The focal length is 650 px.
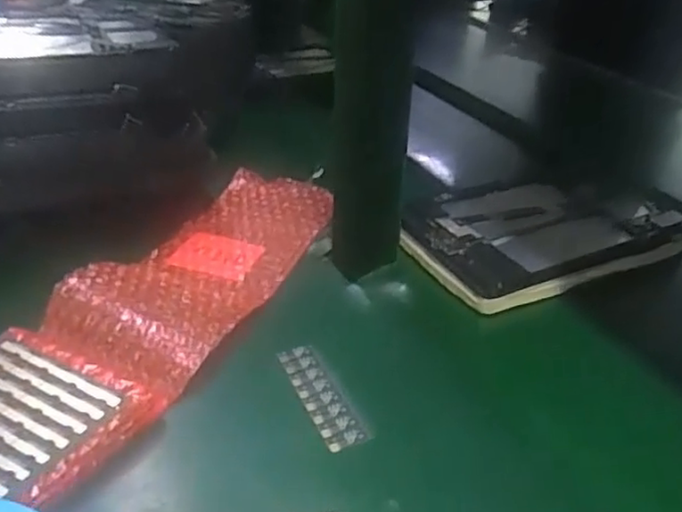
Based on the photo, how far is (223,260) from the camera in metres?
0.547

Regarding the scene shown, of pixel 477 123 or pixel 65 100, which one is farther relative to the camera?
pixel 477 123

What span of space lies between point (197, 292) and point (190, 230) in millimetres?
115

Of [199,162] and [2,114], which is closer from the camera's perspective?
[2,114]

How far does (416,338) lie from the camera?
474mm

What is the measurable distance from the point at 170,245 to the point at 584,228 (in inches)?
14.31

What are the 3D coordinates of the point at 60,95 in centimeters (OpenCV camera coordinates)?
(-21.6, -12.3, 51.1)

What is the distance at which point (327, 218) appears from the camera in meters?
0.616

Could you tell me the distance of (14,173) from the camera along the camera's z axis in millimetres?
513

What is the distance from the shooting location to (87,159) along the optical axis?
1.761ft

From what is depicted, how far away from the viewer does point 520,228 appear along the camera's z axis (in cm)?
58.5

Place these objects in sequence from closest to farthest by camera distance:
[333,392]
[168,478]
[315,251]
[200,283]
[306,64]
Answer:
1. [168,478]
2. [333,392]
3. [200,283]
4. [315,251]
5. [306,64]

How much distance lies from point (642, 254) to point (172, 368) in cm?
39.7

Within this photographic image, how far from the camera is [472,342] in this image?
0.483 m

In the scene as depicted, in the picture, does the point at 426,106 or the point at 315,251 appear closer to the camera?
the point at 315,251

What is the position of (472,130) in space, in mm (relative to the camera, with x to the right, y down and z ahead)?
(212, -201, 1039)

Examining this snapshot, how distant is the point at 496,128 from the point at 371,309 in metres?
0.638

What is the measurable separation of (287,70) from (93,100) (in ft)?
1.728

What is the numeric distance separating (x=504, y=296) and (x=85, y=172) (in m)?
0.352

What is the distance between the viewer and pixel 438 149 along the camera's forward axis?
41.80 inches

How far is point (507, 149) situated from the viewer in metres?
1.061

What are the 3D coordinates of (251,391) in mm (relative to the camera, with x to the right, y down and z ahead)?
(-57, 86, 420)

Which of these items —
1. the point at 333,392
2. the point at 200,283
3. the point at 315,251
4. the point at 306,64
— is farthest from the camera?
the point at 306,64
